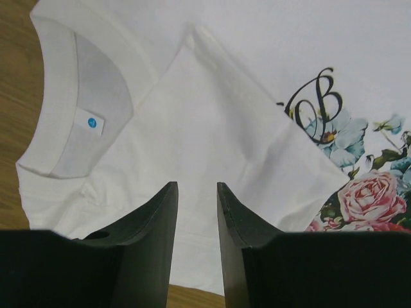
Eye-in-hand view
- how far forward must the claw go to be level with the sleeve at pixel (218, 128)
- 8.0 centimetres
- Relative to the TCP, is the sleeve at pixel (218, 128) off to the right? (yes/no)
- yes
